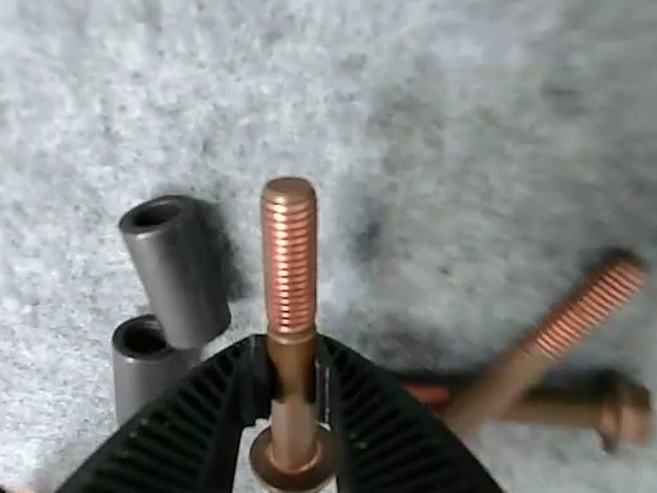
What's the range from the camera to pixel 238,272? 0.145 m
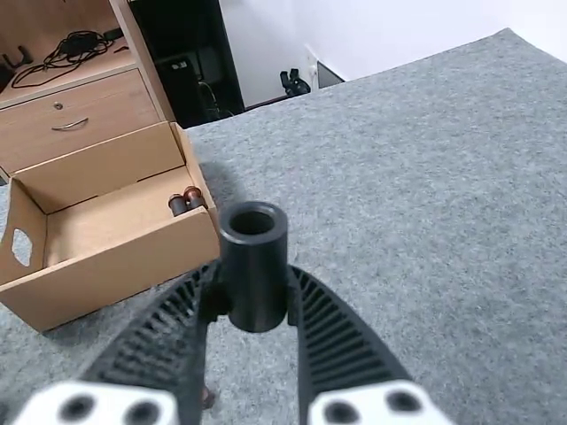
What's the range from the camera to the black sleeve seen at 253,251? 0.111 m
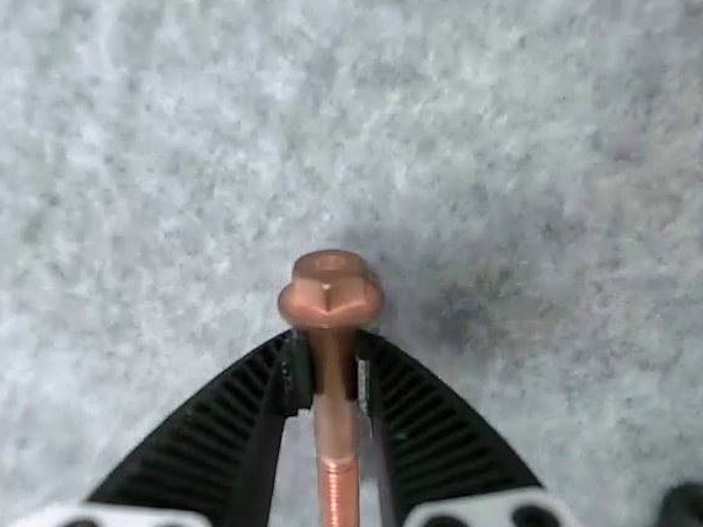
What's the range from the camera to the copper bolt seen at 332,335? 0.118 m
